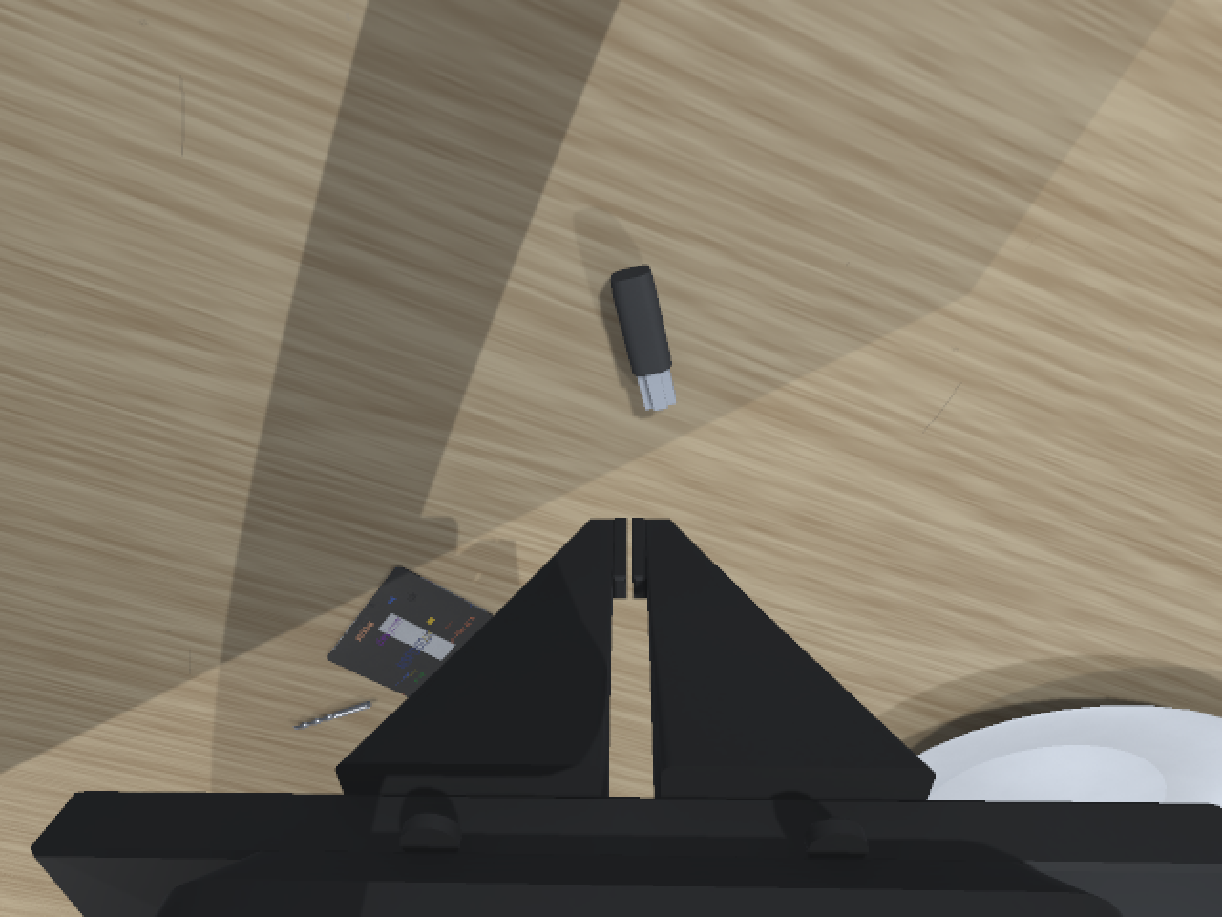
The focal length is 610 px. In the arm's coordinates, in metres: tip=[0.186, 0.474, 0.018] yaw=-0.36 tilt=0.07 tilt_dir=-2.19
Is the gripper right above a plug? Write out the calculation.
Plug: pixel (644, 335)
Going straight down, the gripper lands at: (634, 316)
Gap right in the image ≈ 0.003 m
Gap up in the image ≈ -0.006 m
Image right, in the arm's axes = (cos(yaw), sin(yaw)) = (cos(-0.36), sin(-0.36)) = (0.936, -0.352)
Image up, in the arm's axes = (-sin(yaw), cos(yaw)) = (0.352, 0.936)
Move = gap right × image right + gap up × image up = 0.003 × (0.936, -0.352) + (-0.006) × (0.352, 0.936) = (0.001, -0.007) m
New position = tip + move = (0.186, 0.474) + (0.001, -0.007) = (0.187, 0.467) m
Length of the move = √(0.001² + (-0.007)²) = 0.007 m
Lined up (within 0.02 m)? 0.007 < 0.02, so yes
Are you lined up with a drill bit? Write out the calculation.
Drill bit: pixel (335, 715)
Going straight down, the gripper lands at: (634, 316)
Gap right in the image ≈ -0.171 m
Gap up in the image ≈ -0.236 m
Image right, in the arm's axes = (cos(yaw), sin(yaw)) = (cos(-0.36), sin(-0.36)) = (0.936, -0.352)
Image up, in the arm's axes = (-sin(yaw), cos(yaw)) = (0.352, 0.936)
Move = gap right × image right + gap up × image up = -0.171 × (0.936, -0.352) + (-0.236) × (0.352, 0.936) = (-0.243, -0.161) m
New position = tip + move = (0.186, 0.474) + (-0.243, -0.161) = (-0.057, 0.313) m
Length of the move = √((-0.243)² + (-0.161)²) = 0.291 m
Lined up (within 0.02 m)? 0.291 ≥ 0.02, so no
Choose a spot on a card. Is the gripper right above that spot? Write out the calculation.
Card: pixel (407, 631)
Going straight down, the gripper lands at: (634, 316)
Gap right in the image ≈ -0.115 m
Gap up in the image ≈ -0.168 m
Image right, in the arm's axes = (cos(yaw), sin(yaw)) = (cos(-0.36), sin(-0.36)) = (0.936, -0.352)
Image up, in the arm's axes = (-sin(yaw), cos(yaw)) = (0.352, 0.936)
Move = gap right × image right + gap up × image up = -0.115 × (0.936, -0.352) + (-0.168) × (0.352, 0.936) = (-0.167, -0.117) m
New position = tip + move = (0.186, 0.474) + (-0.167, -0.117) = (0.019, 0.357) m
Length of the move = √((-0.167)² + (-0.117)²) = 0.204 m
Lined up (within 0.02 m)? 0.204 ≥ 0.02, so no
